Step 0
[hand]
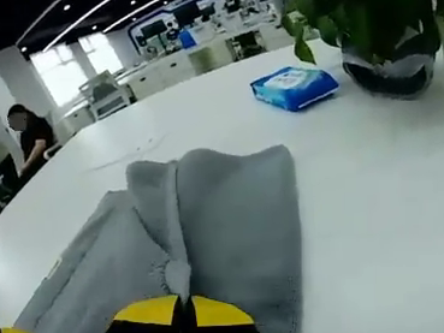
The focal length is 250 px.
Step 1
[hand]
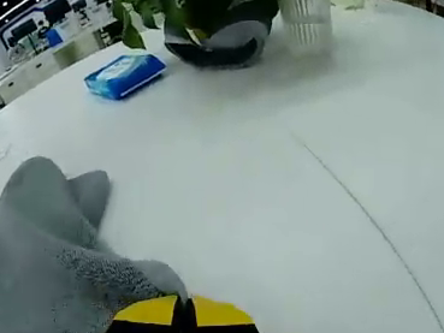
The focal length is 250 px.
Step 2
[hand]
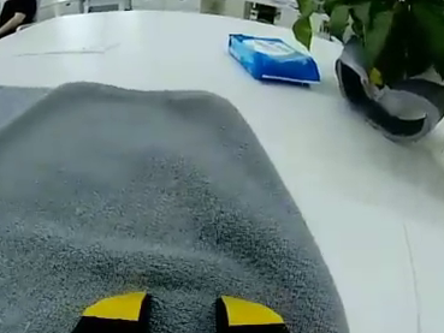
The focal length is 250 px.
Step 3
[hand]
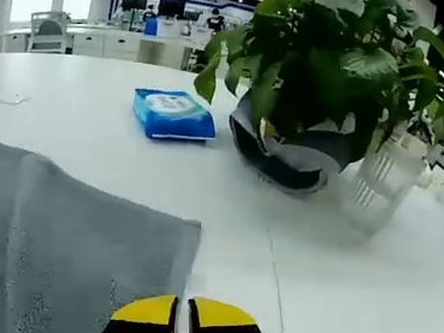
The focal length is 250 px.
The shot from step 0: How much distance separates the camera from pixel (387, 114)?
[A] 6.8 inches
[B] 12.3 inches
[B]
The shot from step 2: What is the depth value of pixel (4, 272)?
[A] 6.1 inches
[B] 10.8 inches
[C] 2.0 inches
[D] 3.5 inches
[D]
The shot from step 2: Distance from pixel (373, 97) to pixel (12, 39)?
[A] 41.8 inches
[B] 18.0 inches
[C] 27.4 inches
[A]
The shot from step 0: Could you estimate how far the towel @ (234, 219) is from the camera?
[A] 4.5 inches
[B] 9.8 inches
[B]
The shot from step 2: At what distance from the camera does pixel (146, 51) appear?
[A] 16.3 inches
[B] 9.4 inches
[A]
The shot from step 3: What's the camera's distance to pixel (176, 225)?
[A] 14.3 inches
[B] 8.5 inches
[B]
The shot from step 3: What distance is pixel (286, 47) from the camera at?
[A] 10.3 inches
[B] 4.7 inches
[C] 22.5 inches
[A]
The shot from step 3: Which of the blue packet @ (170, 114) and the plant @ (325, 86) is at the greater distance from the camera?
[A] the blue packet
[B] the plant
[A]
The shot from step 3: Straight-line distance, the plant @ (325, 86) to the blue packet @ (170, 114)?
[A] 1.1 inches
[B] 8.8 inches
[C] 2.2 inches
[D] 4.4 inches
[B]
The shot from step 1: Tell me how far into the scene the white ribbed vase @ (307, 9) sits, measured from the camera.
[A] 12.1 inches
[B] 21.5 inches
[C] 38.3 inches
[A]
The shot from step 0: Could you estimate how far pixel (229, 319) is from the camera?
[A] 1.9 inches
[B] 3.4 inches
[B]
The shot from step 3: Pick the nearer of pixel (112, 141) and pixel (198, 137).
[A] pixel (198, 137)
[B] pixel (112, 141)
[B]
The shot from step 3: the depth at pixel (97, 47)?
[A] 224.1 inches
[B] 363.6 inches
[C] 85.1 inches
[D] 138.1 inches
[C]
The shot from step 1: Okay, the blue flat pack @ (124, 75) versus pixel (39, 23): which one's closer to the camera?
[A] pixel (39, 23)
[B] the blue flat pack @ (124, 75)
[B]
